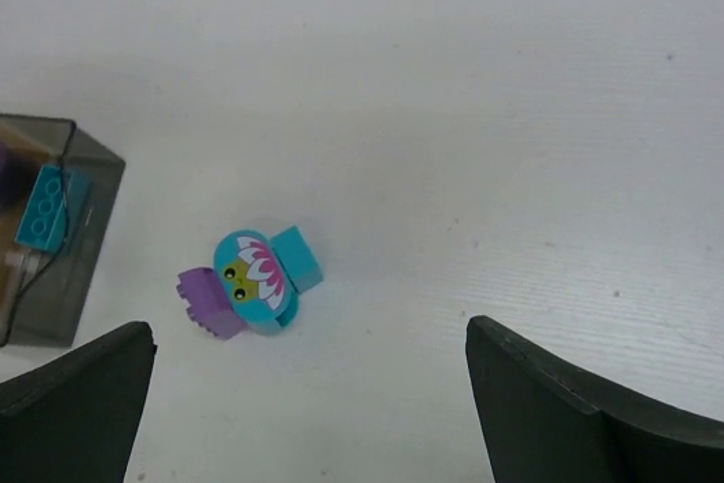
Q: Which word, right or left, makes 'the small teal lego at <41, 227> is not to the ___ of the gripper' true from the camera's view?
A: right
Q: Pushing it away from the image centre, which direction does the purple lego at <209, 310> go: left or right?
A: left
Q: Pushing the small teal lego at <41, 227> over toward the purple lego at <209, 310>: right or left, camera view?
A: right
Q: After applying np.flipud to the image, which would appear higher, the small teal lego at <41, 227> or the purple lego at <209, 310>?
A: the purple lego
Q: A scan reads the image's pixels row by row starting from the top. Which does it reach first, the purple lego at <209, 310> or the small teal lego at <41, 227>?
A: the small teal lego
